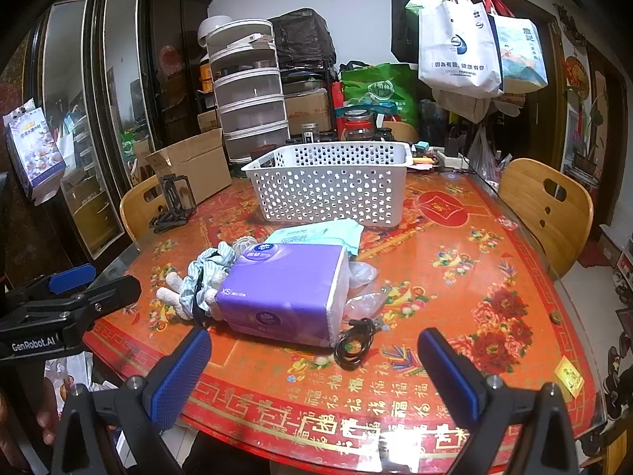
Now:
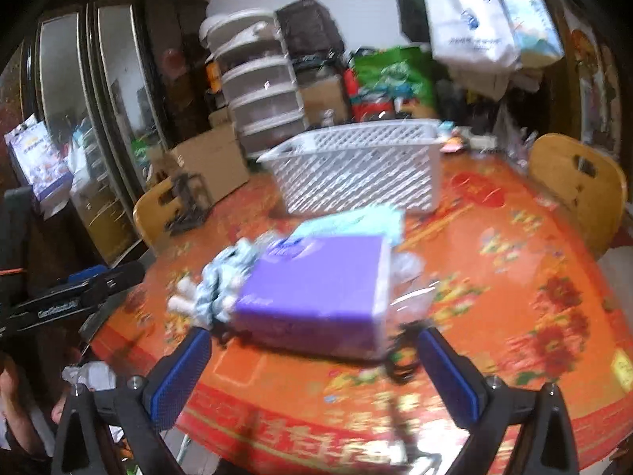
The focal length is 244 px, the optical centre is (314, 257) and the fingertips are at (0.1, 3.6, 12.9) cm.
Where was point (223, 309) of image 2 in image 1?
[205, 300]
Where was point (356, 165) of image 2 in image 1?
[328, 180]
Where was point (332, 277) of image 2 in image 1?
[297, 277]
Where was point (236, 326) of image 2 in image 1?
[215, 316]
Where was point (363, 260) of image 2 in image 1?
[324, 265]
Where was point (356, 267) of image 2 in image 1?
[317, 270]
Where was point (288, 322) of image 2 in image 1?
[258, 313]
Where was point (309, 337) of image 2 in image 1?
[276, 327]
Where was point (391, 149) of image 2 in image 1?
[361, 168]
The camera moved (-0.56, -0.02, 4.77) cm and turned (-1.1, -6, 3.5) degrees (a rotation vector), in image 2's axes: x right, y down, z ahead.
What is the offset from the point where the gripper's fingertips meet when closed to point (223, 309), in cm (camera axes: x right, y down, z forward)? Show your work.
In image 1: (205, 300)
Lens distortion: too large to triangulate
Estimated depth ≈ 22.8 cm
Right of the camera ≈ -9.1 cm
Down from the camera ≈ 5.2 cm
From the fingertips = (right, down, depth) − fingertips = (-9.1, 5.2, 22.8) − (0.1, 3.6, 12.9) = (-9.2, 1.6, 9.9) cm
Between the fingers? no
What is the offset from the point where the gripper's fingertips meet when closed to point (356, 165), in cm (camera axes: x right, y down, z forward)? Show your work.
In image 1: (328, 180)
Lens distortion: small
With the camera's turn undone = (328, 180) rotated by (1.1, 6, -3.5) degrees = (349, 172)
Disparity in x = 349 − 356 = -7 px, too small to triangulate
Estimated depth ≈ 32.4 cm
Right of the camera ≈ 5.9 cm
Down from the camera ≈ -13.1 cm
From the fingertips = (right, down, depth) − fingertips = (5.9, -13.1, 32.4) − (0.1, 3.6, 12.9) = (5.8, -16.7, 19.5) cm
Between the fingers? no
